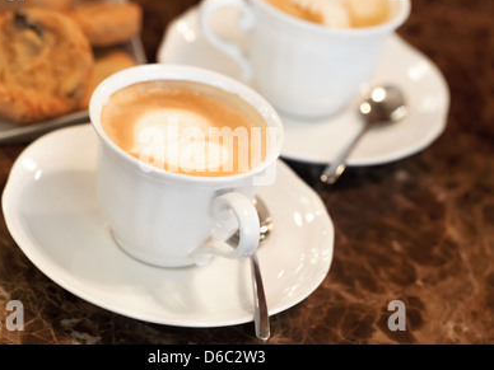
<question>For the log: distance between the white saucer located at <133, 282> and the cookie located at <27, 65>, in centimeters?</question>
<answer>I'd say 13.7 cm.</answer>
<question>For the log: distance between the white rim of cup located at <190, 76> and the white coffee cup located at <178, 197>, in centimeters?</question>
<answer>I'd say 7.5 cm.</answer>
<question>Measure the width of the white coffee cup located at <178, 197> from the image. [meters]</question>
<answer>Maybe 0.084 m.</answer>
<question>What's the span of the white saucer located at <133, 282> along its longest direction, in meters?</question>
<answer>My estimate is 0.141 m.</answer>
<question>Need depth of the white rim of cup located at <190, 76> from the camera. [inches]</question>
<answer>Roughly 18.3 in.</answer>
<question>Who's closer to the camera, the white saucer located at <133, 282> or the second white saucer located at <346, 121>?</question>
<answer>Going with the white saucer.</answer>
